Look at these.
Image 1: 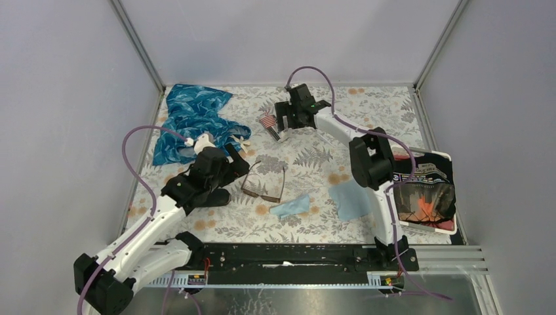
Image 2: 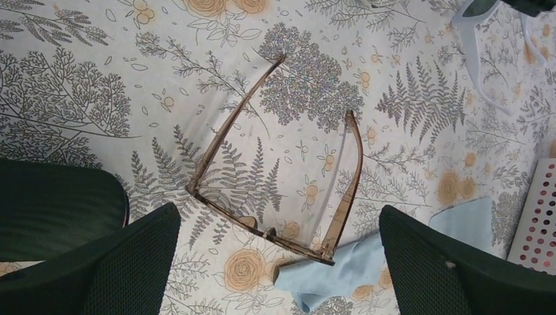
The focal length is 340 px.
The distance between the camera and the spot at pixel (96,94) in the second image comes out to 245 millimetres.
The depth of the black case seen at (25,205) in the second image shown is 204 millimetres.
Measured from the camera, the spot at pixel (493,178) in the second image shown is 483 millimetres away.
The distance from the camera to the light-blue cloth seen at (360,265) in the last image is 356 millimetres.
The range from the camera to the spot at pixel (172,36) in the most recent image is 268 millimetres.
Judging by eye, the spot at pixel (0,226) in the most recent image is 198 millimetres from the camera.
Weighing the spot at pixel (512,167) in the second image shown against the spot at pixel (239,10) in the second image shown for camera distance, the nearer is the spot at pixel (239,10) in the second image shown.
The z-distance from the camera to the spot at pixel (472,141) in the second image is 455 millimetres.
